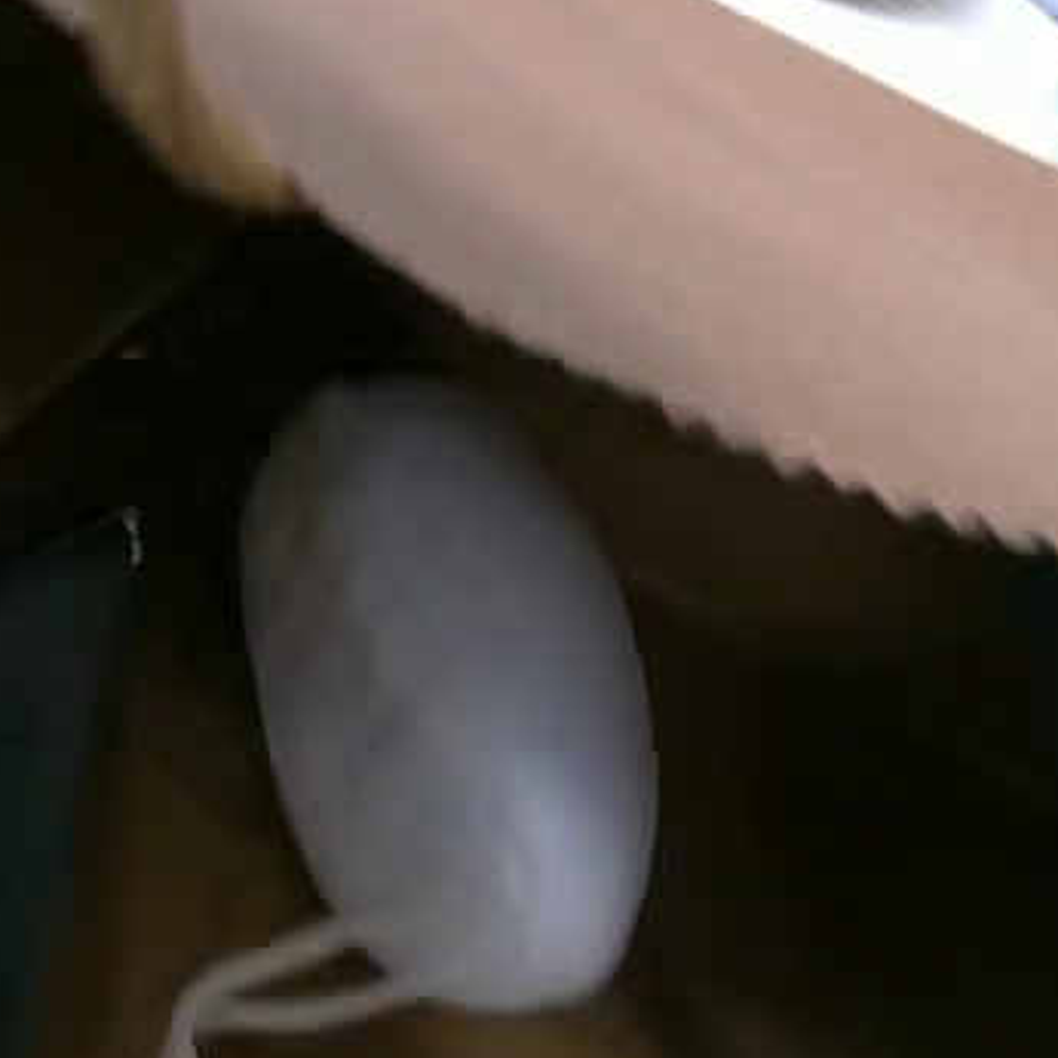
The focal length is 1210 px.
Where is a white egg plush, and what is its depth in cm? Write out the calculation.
Pixel: (449, 676)
Edge pixels: (394, 382), (510, 1009)
Span in pixels = √((510 - 394)² + (1009 - 382)²) = 638 px
True span ≈ 6.1 cm
Depth = focal length × true span / span in pixels = 1210 × 6.1 / 638 = 11.6 cm
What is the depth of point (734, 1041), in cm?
13.1
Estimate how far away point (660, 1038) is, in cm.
13.2
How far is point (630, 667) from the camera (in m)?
0.122
